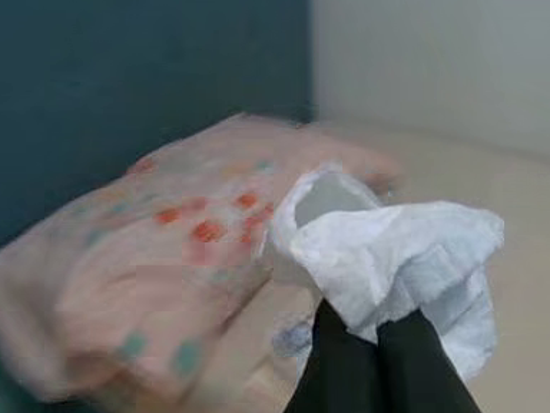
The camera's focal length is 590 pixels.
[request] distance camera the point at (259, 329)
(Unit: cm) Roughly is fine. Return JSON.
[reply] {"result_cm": 78}
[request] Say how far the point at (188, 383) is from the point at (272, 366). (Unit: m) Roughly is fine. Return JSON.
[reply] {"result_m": 0.10}
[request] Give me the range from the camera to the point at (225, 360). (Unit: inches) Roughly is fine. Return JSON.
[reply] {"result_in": 29}
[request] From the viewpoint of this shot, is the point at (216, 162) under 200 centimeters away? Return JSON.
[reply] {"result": true}
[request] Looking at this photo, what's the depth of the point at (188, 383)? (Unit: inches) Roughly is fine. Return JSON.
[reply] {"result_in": 27}
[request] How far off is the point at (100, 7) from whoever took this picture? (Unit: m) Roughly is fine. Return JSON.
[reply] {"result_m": 0.94}
